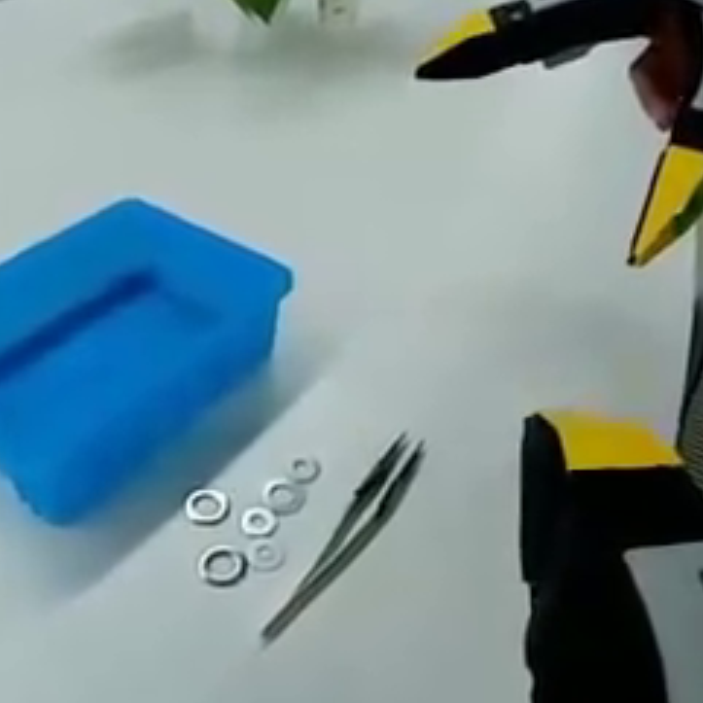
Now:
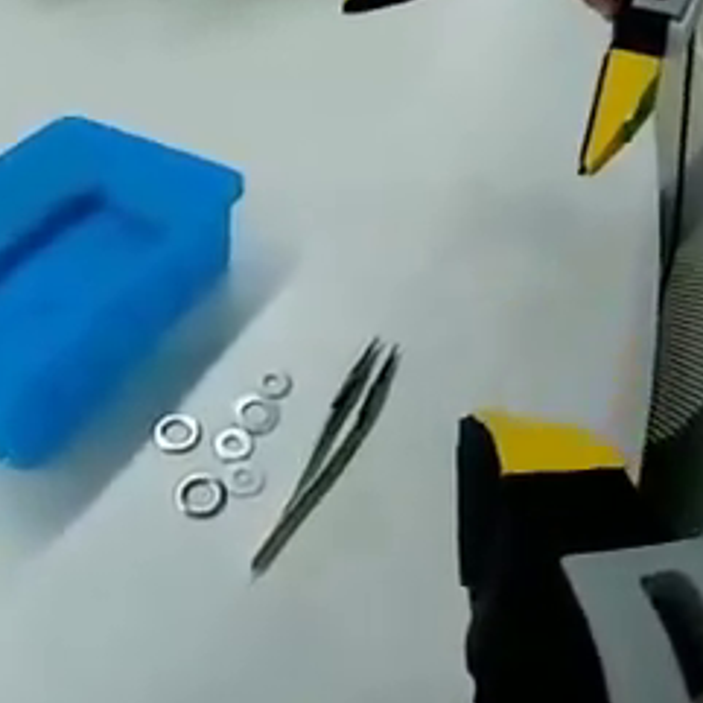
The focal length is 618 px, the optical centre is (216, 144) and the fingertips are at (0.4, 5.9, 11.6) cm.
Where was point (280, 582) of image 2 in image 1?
[291, 649]
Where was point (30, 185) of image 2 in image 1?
[90, 260]
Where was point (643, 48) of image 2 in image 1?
[699, 145]
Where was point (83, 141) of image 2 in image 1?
[143, 224]
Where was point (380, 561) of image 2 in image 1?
[397, 631]
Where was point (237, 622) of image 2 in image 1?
[247, 682]
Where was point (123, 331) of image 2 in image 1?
[166, 407]
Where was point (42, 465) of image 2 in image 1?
[78, 523]
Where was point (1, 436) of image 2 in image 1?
[43, 492]
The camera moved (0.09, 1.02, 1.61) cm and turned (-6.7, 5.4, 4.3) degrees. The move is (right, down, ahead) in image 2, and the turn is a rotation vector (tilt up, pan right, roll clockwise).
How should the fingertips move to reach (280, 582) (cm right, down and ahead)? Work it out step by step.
Same point in image 1: (291, 649)
Lens distortion: too large to triangulate
Depth by eye: about 17.4 cm
Right of the camera: about 2.2 cm
Down from the camera: about 15.2 cm
Offset = (right, down, depth) - fingertips = (2.2, 15.2, 17.4) - (0.4, 5.9, 11.6) = (1.8, 9.3, 5.8) cm
Between the fingers? no
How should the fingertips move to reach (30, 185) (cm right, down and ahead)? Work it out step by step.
Same point in image 1: (90, 260)
Lens distortion: too large to triangulate
Depth by eye: about 32.8 cm
Right of the camera: about -10.2 cm
Down from the camera: about 2.2 cm
Offset = (right, down, depth) - fingertips = (-10.2, 2.2, 32.8) - (0.4, 5.9, 11.6) = (-10.6, -3.7, 21.2) cm
Between the fingers? no
